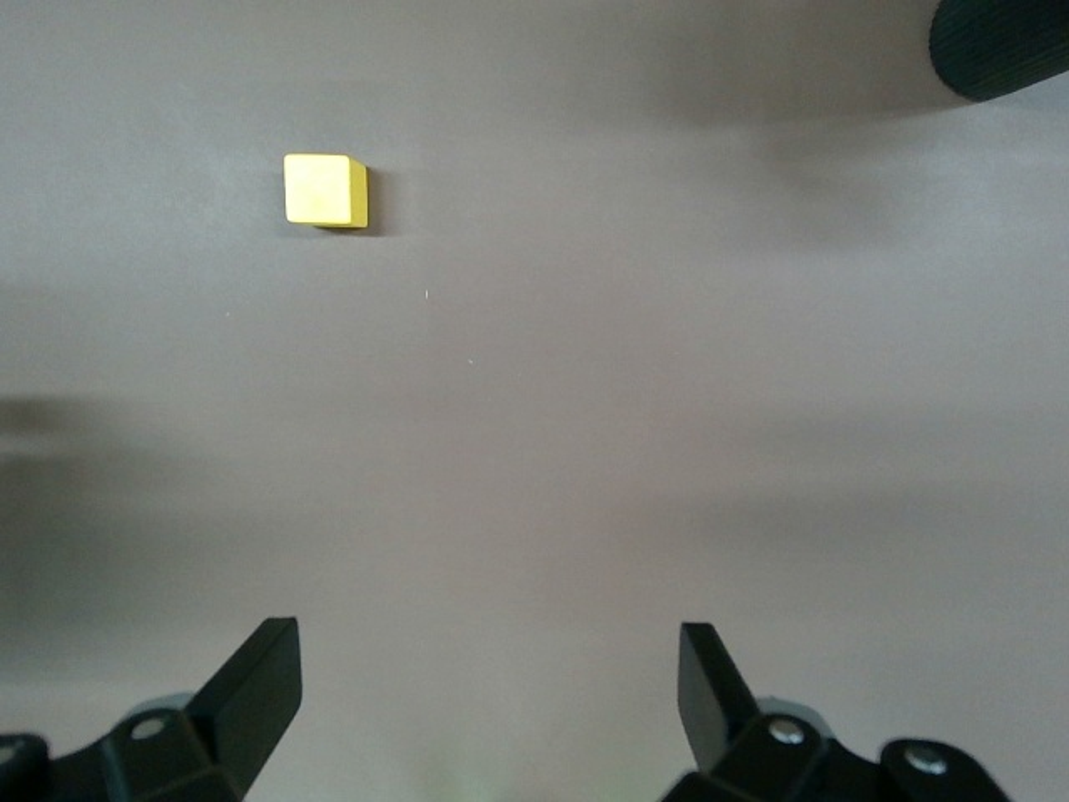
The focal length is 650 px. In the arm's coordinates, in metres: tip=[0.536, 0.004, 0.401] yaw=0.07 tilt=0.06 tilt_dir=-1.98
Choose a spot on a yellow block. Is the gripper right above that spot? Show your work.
Yellow block: at (324, 182)
Going straight down, the gripper lands at: (534, 393)
Offset right in the image ≈ -0.153 m
Offset up in the image ≈ 0.171 m
Image right, in the arm's axes = (cos(yaw), sin(yaw)) = (cos(0.07), sin(0.07)) = (0.998, 0.070)
Image up, in the arm's axes = (-sin(yaw), cos(yaw)) = (-0.070, 0.998)
Move = offset right × image right + offset up × image up = -0.153 × (0.998, 0.070) + 0.171 × (-0.070, 0.998) = (-0.165, 0.160) m
Goal = tip + move = (0.536, 0.004) + (-0.165, 0.160) = (0.371, 0.164) m
Length of the move = √((-0.165)² + 0.160²) = 0.230 m
Lined up (within 0.02 m)? 0.230 ≥ 0.02, so no
